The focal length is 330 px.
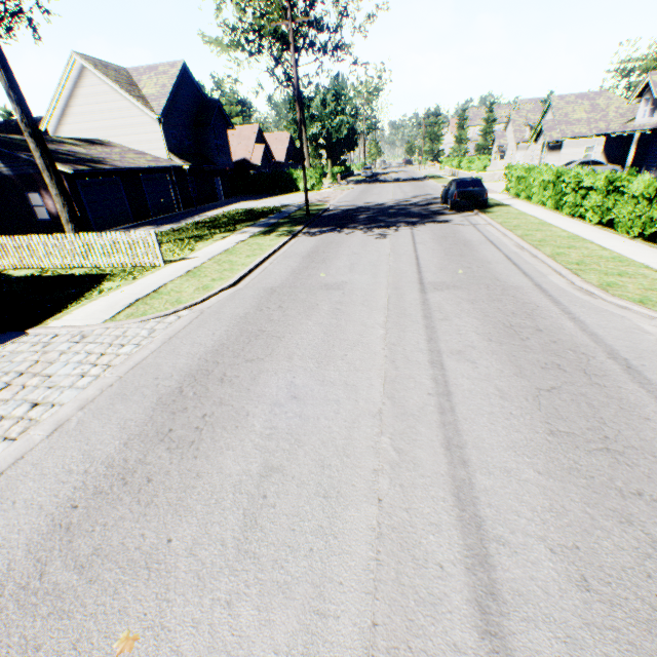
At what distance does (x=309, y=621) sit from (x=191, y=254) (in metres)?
12.9

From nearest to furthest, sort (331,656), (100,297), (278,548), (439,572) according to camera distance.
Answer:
(331,656) < (439,572) < (278,548) < (100,297)

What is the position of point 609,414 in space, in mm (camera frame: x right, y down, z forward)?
(3459, 1056, 4047)

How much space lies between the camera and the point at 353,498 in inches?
130

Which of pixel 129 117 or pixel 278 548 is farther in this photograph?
pixel 129 117

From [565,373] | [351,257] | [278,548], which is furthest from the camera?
[351,257]

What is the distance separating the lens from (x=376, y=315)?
277 inches

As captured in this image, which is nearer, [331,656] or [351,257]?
[331,656]

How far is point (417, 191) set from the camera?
29.5 m

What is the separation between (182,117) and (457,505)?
34.9m

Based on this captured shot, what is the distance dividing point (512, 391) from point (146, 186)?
28.0m

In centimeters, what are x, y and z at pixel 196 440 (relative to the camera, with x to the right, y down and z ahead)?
(-165, 141, 412)

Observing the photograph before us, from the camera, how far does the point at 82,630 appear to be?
247 centimetres

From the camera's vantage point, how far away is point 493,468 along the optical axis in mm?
3477

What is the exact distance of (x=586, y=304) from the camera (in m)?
6.81

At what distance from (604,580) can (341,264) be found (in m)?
9.26

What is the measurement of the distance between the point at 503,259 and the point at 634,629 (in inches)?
370

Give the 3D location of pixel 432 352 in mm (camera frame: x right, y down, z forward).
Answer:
(1766, 409, 5566)

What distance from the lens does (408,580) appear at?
2.62 metres

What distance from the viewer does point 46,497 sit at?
3.53 meters

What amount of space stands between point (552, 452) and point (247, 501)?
3.31 meters

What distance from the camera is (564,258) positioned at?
937cm

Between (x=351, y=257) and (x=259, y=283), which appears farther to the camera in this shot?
(x=351, y=257)
